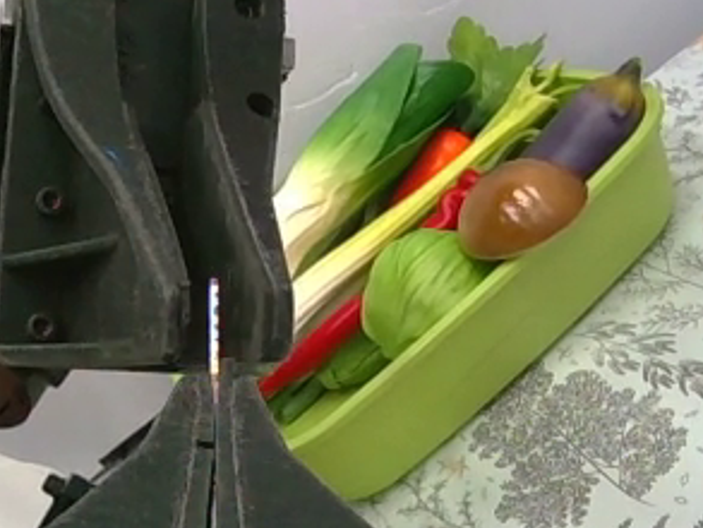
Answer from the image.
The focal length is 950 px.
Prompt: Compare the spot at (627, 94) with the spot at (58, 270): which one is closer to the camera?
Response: That's the spot at (58, 270).

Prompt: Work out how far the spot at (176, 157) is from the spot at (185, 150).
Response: Around 0.3 centimetres, point to point.

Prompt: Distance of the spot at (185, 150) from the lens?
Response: Roughly 21.2 centimetres from the viewpoint.

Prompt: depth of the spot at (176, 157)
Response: 21.3 centimetres or so.

